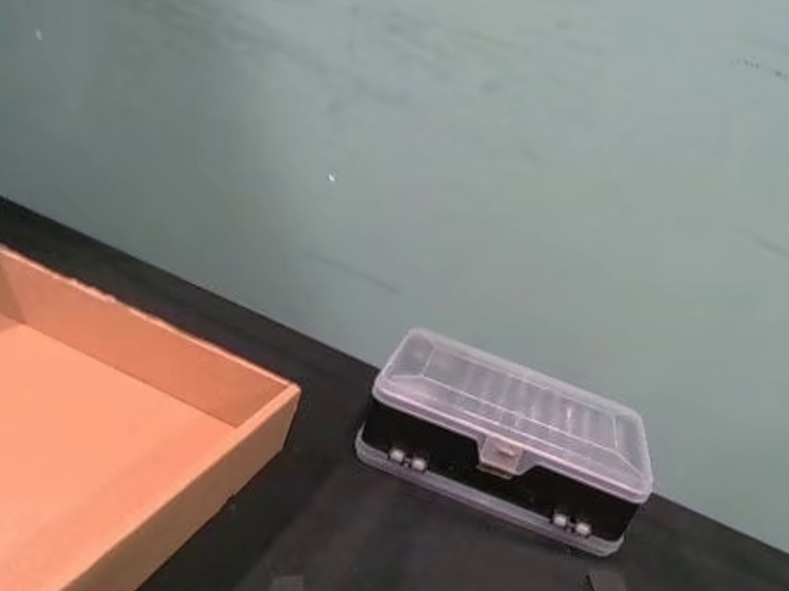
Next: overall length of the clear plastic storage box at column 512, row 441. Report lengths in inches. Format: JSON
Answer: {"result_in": 5.9}
